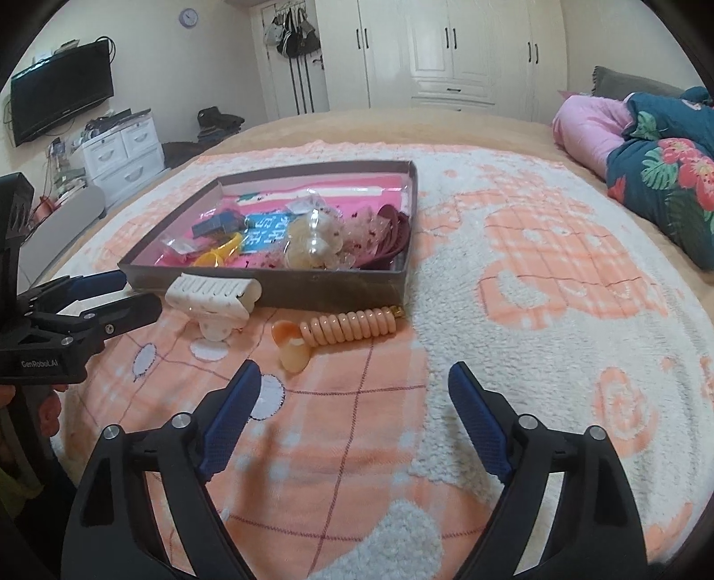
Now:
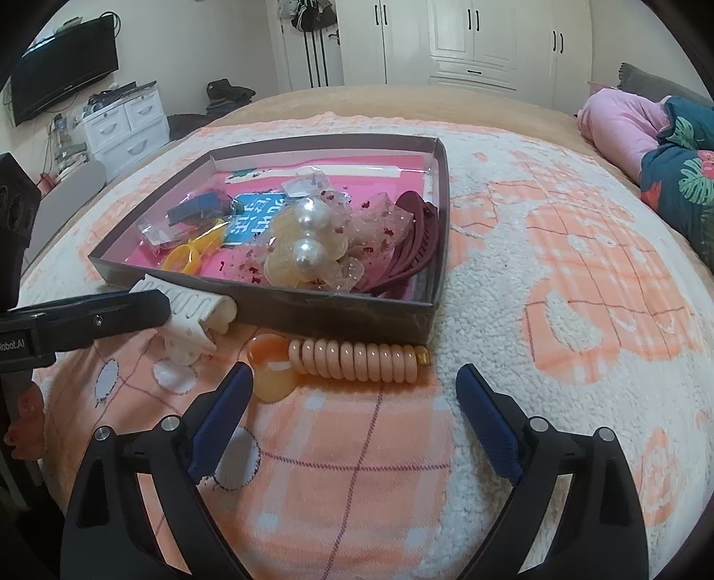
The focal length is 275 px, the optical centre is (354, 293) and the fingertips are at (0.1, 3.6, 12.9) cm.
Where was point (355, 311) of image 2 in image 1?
[350, 281]
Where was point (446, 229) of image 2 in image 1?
[413, 228]
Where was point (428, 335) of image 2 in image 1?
[403, 299]
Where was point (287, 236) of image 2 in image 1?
[300, 236]
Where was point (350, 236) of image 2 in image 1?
[344, 237]
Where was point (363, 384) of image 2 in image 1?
[359, 341]
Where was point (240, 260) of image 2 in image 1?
[261, 260]
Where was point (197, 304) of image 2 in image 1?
[231, 287]
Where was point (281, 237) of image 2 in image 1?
[296, 237]
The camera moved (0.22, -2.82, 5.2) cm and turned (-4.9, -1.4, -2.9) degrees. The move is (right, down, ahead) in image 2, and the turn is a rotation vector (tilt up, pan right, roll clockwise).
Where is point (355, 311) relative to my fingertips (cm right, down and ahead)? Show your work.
Match in image 1: (350, 281)
Lens distortion: small
Without the rotation = (350, 281) rotated by (4.9, 1.4, 2.9) degrees = (358, 257)
Parallax in y = 257 - 311 = -54 px
Pixels from centre = 257 - 293 = -36 px
Depth = (focal length · move down - pixels from centre · move ahead) / parallax = (275 · (-2.82) - (-36) · 5.2) / (-54) = (-775.5 - (-187.2)) / (-54) = -588.3 / (-54) = 10.9 cm
Right of the camera = (x - centre x) · depth / focal length = (355 - 354) · 10.9 / 275 = 0.0 cm
Down from the camera = (y - centre y) · depth / focal length = (311 - 293) · 10.9 / 275 = 0.7 cm
From the fingertips = (right, down, depth) - fingertips = (0.0, 0.7, 10.9) - (0.1, 3.6, 12.9) = (-0.1, -2.9, -2.0) cm
Between the fingers? no
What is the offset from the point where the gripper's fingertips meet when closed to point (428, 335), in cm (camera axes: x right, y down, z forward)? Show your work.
Match in image 1: (403, 299)
Lens distortion: small
Without the rotation = (403, 299) rotated by (4.9, 1.4, 2.9) degrees = (410, 278)
Parallax in y = 278 - 335 = -57 px
Pixels from centre = 278 - 293 = -15 px
Depth = (focal length · move down - pixels from centre · move ahead) / parallax = (275 · (-2.82) - (-15) · 5.2) / (-57) = (-775.5 - (-78)) / (-57) = -697.5 / (-57) = 12.2 cm
Right of the camera = (x - centre x) · depth / focal length = (428 - 354) · 12.2 / 275 = 3.3 cm
Down from the camera = (y - centre y) · depth / focal length = (335 - 293) · 12.2 / 275 = 1.9 cm
From the fingertips = (right, down, depth) - fingertips = (3.3, 1.9, 12.2) - (0.1, 3.6, 12.9) = (3.2, -1.7, -0.7) cm
Between the fingers? no
